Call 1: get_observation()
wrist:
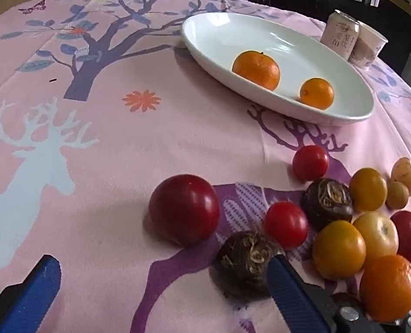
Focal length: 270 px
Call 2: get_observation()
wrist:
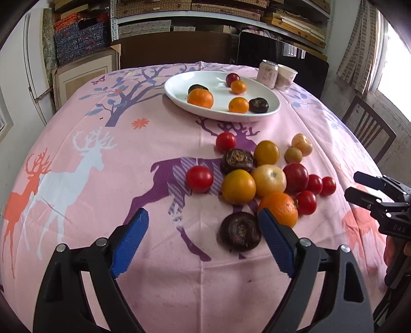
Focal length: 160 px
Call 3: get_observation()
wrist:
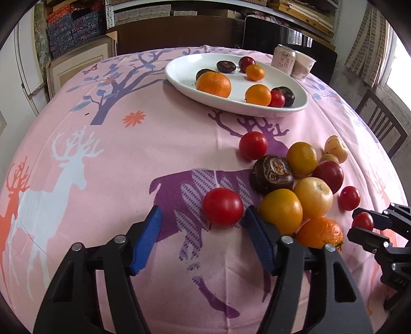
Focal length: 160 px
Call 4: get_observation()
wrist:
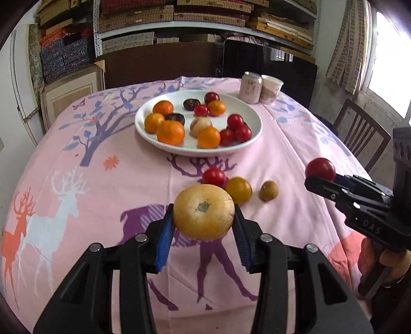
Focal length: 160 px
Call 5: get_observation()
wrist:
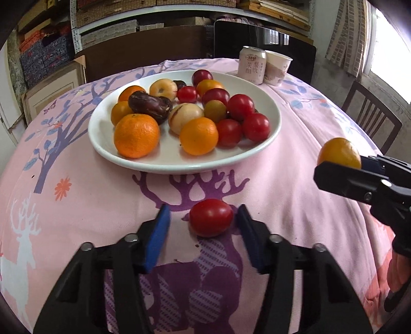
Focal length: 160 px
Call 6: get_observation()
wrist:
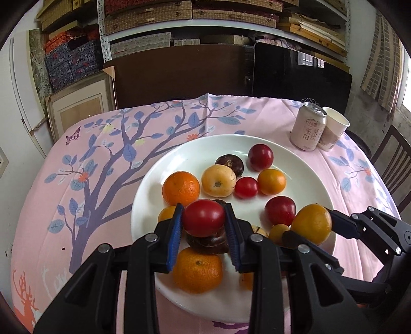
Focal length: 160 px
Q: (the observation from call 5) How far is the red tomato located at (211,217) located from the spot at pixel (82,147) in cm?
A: ~19.7 cm
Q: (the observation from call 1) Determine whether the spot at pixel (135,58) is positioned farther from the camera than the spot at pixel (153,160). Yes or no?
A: yes
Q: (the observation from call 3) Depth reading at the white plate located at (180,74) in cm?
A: ~24.2 cm
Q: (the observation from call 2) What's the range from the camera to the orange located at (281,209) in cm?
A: ~12.9 cm
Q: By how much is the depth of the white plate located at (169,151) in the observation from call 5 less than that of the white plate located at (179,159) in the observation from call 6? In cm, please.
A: 6.6 cm
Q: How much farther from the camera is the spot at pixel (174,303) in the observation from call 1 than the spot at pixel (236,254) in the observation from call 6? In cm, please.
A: 5.9 cm
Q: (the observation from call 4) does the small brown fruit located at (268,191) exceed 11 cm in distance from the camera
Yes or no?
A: yes
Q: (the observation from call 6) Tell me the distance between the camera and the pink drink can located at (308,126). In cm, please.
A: ~24.2 cm
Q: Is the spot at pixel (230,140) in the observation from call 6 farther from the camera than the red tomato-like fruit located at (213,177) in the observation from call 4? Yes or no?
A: yes
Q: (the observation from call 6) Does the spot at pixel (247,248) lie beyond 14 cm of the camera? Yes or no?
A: no
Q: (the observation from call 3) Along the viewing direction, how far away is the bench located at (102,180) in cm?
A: ~13.3 cm
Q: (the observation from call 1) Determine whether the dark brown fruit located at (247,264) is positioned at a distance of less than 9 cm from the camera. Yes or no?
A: no
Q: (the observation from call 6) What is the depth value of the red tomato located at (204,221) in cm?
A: ~10.2 cm
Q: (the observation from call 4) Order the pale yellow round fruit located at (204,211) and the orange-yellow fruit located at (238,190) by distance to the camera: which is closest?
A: the pale yellow round fruit
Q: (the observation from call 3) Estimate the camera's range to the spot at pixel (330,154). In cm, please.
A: ~15.0 cm
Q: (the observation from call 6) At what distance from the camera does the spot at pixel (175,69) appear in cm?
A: ~79.2 cm
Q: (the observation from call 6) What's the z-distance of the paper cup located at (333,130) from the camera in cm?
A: ~23.6 cm
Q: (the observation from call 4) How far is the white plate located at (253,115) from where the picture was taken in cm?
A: ~32.0 cm
